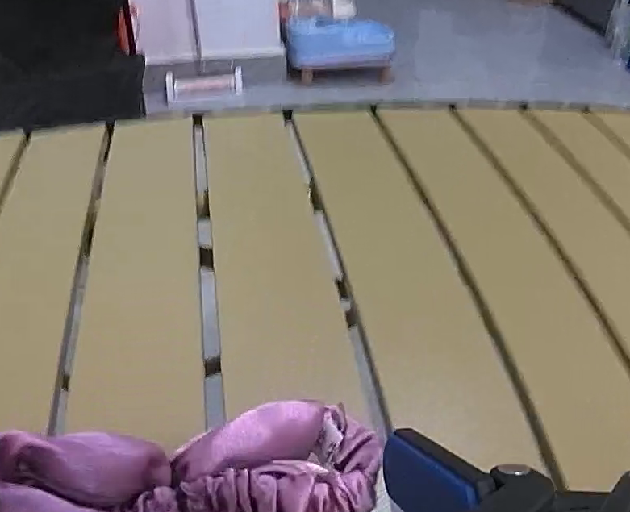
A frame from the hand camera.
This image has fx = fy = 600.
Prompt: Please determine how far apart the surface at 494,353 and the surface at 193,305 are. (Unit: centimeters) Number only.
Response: 13

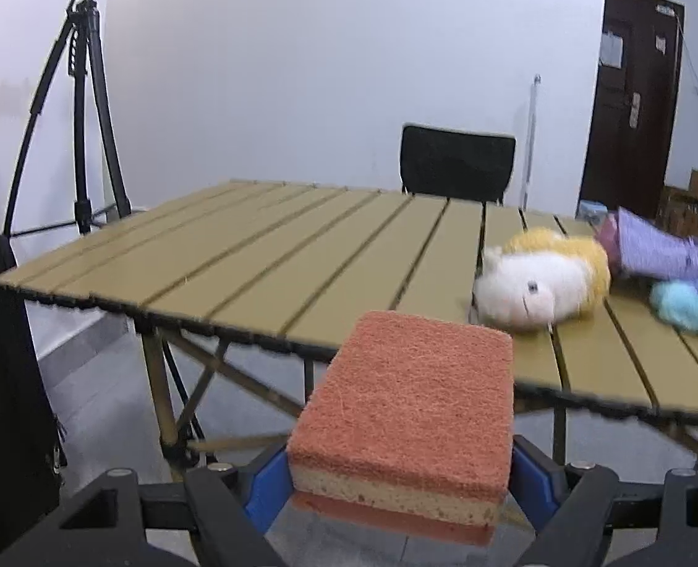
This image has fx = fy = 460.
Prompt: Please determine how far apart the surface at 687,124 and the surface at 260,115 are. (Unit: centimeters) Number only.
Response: 364

